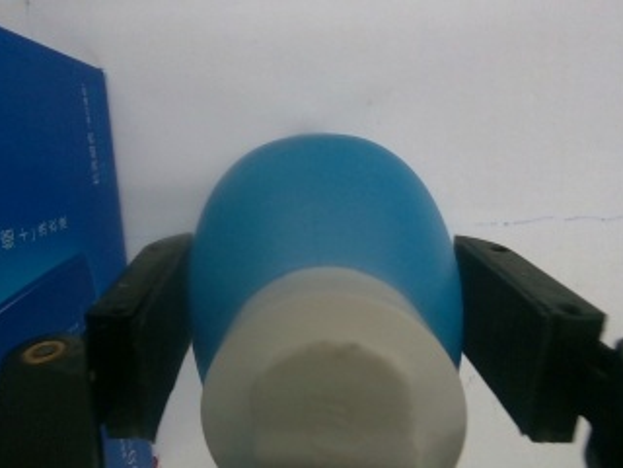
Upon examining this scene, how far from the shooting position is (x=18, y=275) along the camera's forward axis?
0.13 metres

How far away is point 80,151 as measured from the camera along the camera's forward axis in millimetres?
179

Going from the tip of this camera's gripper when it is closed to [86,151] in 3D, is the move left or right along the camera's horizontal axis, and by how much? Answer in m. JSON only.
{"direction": "left", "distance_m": 0.103}

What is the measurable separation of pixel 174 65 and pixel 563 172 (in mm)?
206

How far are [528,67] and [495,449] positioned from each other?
0.21 m

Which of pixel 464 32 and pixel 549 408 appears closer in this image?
pixel 549 408

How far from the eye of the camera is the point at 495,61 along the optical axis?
0.22 metres

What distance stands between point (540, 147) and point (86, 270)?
0.23m

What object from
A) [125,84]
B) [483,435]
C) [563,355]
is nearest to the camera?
[563,355]

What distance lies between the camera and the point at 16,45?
0.14m

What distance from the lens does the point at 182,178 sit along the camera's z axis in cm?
22.0

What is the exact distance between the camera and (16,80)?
138 millimetres

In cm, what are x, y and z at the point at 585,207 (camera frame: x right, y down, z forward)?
(14.0, -1.4, 22.7)

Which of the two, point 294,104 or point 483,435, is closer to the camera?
point 294,104

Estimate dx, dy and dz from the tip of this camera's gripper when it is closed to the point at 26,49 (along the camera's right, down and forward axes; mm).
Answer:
(-104, -74, 30)

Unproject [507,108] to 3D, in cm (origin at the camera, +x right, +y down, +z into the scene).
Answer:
(9.8, -6.3, 21.9)

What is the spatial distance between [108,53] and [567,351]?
0.23 meters

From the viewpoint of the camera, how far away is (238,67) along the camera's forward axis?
0.699 ft

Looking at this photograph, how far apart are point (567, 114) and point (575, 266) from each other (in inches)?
3.08

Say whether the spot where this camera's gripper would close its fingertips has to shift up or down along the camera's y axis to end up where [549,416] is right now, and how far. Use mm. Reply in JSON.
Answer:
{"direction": "down", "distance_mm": 24}

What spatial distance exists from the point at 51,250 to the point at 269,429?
132mm

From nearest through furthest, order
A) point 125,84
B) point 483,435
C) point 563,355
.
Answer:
point 563,355 → point 125,84 → point 483,435

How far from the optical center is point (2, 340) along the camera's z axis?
0.366 ft

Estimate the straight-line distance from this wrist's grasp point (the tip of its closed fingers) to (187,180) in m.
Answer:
0.13

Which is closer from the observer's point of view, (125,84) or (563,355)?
(563,355)

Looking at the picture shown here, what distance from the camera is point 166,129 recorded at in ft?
0.71

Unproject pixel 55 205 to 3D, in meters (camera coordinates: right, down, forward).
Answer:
(-0.099, -0.011, 0.157)
